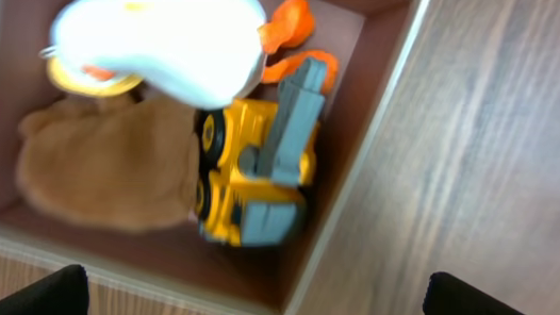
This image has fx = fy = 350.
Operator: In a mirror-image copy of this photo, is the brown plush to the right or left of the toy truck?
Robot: Right
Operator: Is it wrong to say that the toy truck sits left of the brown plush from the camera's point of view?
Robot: Yes
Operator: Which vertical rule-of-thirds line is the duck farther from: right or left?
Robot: Right
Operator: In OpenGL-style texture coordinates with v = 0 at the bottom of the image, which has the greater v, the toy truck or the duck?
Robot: The duck
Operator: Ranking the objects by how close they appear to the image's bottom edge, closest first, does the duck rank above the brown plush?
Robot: No
